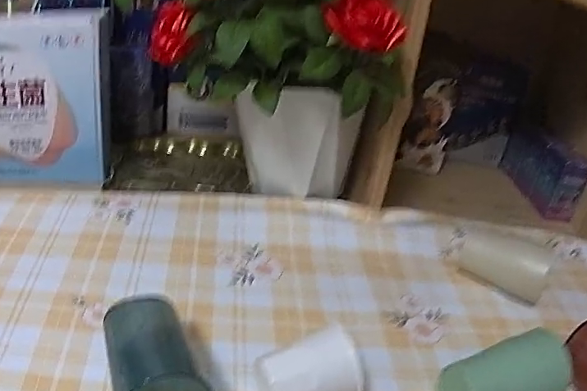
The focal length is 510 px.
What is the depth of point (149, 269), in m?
0.51
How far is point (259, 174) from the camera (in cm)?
63.5
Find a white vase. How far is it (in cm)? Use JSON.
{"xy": [301, 139], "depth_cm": 56.7}
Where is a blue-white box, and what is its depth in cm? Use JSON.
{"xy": [18, 98], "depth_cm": 58.8}
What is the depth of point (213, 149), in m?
0.79
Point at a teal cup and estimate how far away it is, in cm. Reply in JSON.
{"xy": [155, 369], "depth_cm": 32.1}
